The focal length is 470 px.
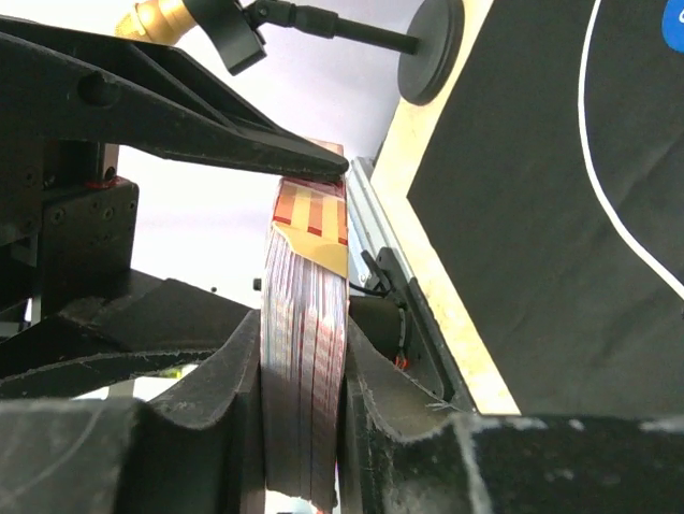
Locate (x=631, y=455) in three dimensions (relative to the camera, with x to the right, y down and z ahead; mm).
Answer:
(20, 13, 33)

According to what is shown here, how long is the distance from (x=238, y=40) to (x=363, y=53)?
0.197 metres

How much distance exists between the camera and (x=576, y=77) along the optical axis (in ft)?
1.006

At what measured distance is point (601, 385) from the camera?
26.3 centimetres

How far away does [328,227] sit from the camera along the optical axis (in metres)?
0.117

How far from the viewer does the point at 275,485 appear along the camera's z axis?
0.106m

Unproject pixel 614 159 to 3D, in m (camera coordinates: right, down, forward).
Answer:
(0.153, -0.055, 0.273)

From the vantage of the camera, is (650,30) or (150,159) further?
(150,159)

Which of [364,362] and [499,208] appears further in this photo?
[499,208]

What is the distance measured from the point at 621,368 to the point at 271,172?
219 millimetres

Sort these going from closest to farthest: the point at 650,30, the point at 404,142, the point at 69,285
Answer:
the point at 69,285 → the point at 650,30 → the point at 404,142

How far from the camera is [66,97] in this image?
0.103 m

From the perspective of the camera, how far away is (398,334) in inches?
17.54

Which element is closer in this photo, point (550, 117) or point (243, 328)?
point (243, 328)

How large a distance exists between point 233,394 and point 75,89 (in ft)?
0.260

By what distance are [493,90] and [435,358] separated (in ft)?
0.745

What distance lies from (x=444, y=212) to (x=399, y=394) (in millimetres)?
371

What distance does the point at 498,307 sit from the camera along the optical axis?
1.152ft

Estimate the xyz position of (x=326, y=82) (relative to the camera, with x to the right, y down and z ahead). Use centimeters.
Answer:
(-2.0, -22.2, 59.7)

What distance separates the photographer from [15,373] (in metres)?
0.128

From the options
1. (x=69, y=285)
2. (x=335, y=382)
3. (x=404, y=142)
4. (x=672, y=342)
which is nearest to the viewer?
(x=335, y=382)

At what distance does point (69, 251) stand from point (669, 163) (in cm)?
27.5

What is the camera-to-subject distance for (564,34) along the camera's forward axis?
1.052 feet
